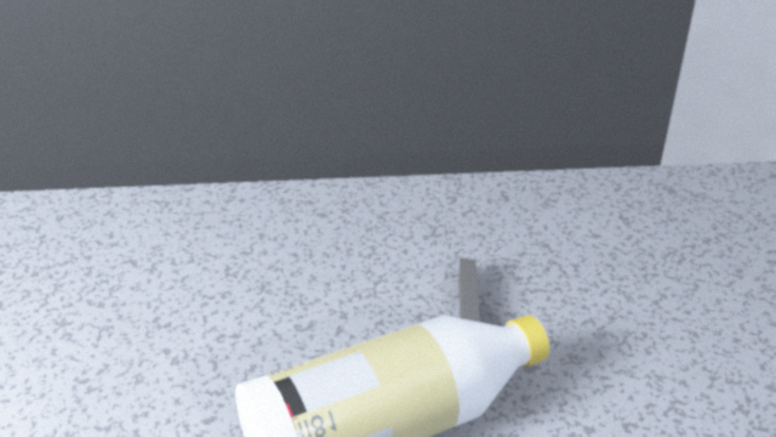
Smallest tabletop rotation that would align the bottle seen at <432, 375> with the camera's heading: 63 degrees
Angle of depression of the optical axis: 35 degrees
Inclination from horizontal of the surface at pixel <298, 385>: 2 degrees
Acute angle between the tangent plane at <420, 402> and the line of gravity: 29 degrees
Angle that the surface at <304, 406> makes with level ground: 25 degrees
